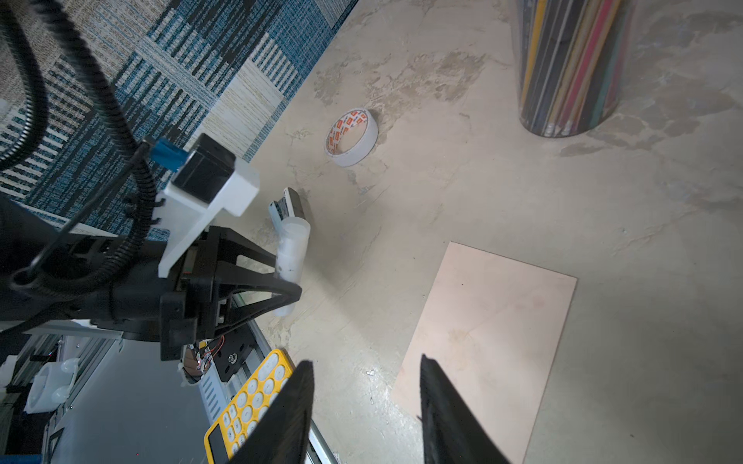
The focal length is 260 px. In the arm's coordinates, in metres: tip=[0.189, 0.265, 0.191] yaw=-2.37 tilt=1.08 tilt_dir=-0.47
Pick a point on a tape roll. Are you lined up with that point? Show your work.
Tape roll: pixel (357, 116)
Going straight down, the gripper lands at: (469, 383)
Gap right in the picture ≈ -0.105 m
Gap up in the picture ≈ 0.363 m
Picture right, in the arm's axes = (cos(yaw), sin(yaw)) = (cos(-2.37), sin(-2.37)) = (-0.717, -0.697)
Picture up, in the arm's axes = (-sin(yaw), cos(yaw)) = (0.697, -0.717)
Move = gap right × picture right + gap up × picture up = -0.105 × (-0.717, -0.697) + 0.363 × (0.697, -0.717) = (0.328, -0.187) m
New position = tip + move = (0.189, 0.265) + (0.328, -0.187) = (0.517, 0.078) m
Distance to move = √(0.328² + (-0.187)²) = 0.378 m
Lined up (within 0.02 m)? 0.378 ≥ 0.02, so no
